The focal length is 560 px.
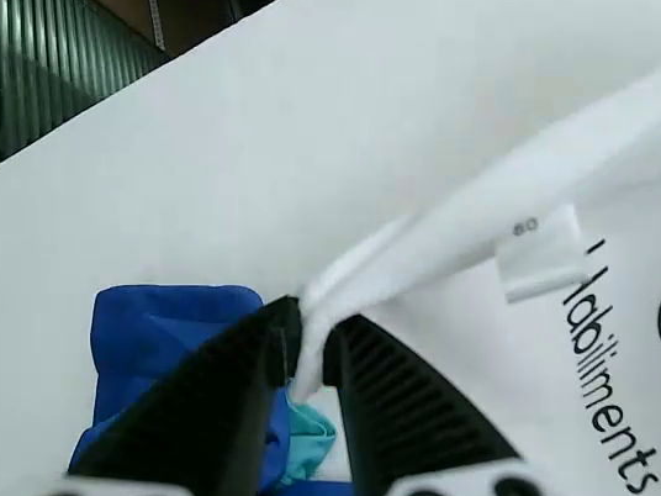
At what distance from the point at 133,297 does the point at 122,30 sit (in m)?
0.954

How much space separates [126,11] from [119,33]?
63 mm

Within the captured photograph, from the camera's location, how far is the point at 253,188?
0.368 meters

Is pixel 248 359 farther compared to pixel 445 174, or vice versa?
pixel 445 174

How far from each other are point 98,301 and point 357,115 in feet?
0.693

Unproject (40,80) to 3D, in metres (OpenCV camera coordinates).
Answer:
(-0.475, -0.274, 0.914)

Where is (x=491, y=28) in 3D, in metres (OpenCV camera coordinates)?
(0.095, -0.130, 0.328)

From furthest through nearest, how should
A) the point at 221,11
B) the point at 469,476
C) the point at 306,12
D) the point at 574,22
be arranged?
the point at 221,11
the point at 306,12
the point at 574,22
the point at 469,476

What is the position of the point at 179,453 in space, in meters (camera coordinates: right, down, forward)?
(-0.023, 0.031, 0.086)

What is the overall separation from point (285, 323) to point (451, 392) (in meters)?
0.041

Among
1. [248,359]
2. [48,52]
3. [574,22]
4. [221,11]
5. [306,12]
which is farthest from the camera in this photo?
[221,11]

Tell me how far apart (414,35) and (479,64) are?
0.158 feet

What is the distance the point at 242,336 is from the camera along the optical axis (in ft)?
0.386

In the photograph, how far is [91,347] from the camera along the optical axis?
37.1 cm

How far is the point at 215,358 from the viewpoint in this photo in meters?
0.110

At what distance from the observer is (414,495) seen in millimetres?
75

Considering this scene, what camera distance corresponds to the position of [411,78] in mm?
341

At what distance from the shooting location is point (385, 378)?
0.106 meters

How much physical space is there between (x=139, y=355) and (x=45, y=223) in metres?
0.162

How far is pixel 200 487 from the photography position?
8.0cm

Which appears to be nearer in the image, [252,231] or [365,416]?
[365,416]

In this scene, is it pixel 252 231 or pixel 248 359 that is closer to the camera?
pixel 248 359

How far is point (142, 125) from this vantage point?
42.3 centimetres
